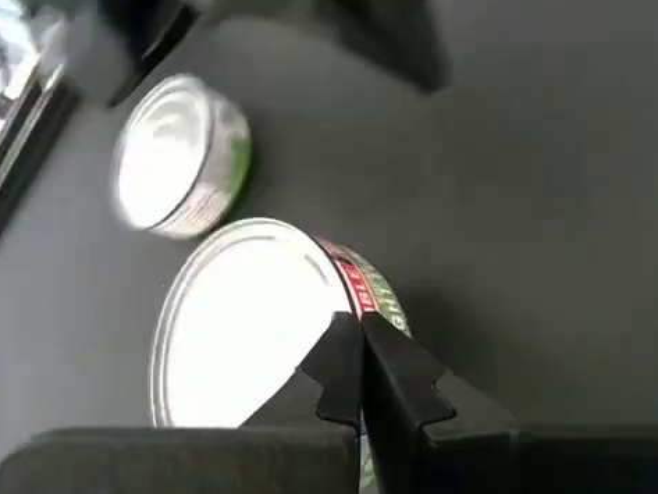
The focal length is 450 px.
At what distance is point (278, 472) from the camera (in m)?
0.036

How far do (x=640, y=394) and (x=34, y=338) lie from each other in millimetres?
399

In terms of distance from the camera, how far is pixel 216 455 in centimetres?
3.5

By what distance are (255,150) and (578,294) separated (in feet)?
0.563

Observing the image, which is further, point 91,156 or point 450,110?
point 91,156

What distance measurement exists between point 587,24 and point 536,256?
0.084 meters

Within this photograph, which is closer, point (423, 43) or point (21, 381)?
point (423, 43)

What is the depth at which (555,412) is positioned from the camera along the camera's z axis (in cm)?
14.0

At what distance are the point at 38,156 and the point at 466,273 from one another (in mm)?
426

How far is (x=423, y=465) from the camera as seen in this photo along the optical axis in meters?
0.062

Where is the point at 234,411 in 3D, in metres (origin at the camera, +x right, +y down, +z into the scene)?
(-0.027, 0.048, 0.130)

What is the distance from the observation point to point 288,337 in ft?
0.408

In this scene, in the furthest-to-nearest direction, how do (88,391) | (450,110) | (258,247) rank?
(88,391) → (450,110) → (258,247)

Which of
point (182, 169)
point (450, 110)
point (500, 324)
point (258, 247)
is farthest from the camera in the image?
point (182, 169)

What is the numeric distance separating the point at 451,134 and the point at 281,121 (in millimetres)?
96

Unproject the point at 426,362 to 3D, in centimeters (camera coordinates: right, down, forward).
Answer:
(1.6, 1.9, 7.4)

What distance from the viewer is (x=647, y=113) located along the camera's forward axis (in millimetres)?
142

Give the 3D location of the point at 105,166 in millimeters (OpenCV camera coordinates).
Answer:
(-172, -62, 343)

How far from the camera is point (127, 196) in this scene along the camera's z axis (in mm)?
254

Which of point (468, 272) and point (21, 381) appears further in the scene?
point (21, 381)

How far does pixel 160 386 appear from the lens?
0.145 meters

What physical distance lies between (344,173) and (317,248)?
0.302 feet

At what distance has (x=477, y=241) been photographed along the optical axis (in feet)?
0.542
